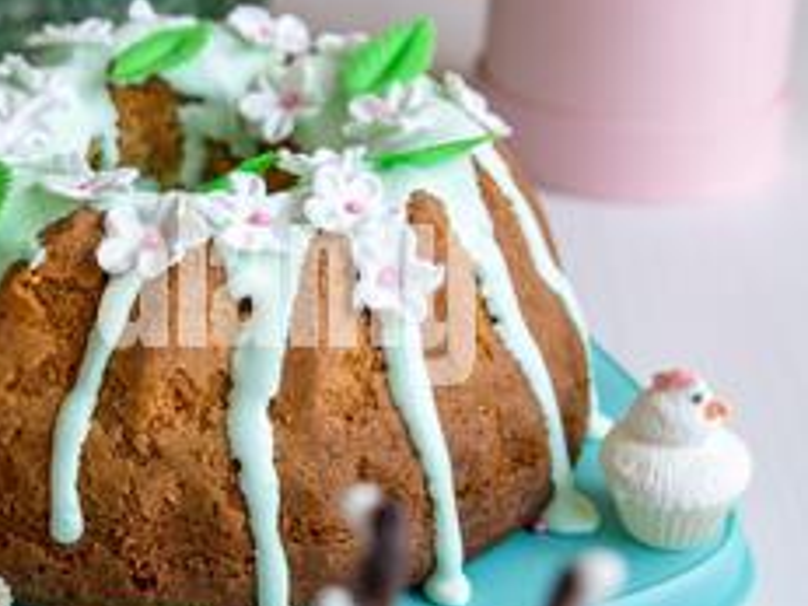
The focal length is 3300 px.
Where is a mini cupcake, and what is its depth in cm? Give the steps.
Position in the image: (676, 464)
Endpoints: (673, 548), (680, 369)
Size in the image = √((680 − 673)² + (548 − 369)²) = 179 px
Physical size ≈ 5.3 cm
Depth = focal length × physical size / size in the image = 3300 × 5.3 / 179 = 97.7 cm
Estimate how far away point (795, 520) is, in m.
1.063
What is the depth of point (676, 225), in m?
1.240
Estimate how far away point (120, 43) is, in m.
1.069
